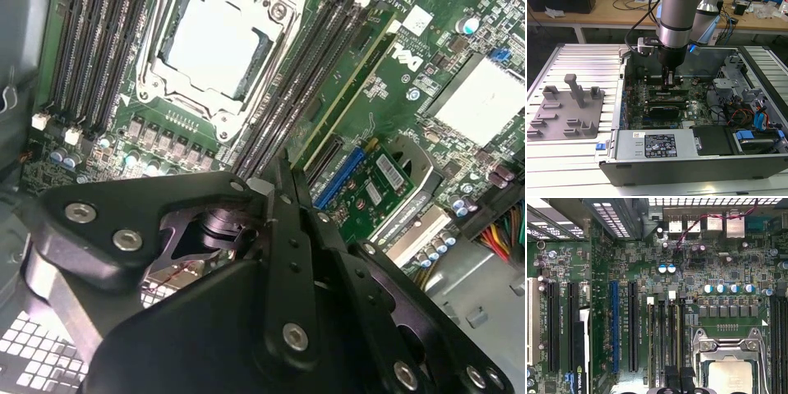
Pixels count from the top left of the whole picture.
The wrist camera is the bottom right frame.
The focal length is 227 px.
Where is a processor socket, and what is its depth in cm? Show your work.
Location: (728, 373)
Edge pixels: (692, 364), (766, 364)
Size in the image = 766 - 692 = 74 px
Physical size ≈ 7.4 cm
Depth = focal length * physical size / size in the image = 227 * 7.4 / 74 = 22.7 cm
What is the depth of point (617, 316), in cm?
22.8
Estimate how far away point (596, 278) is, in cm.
17.1
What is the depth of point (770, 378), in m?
0.229
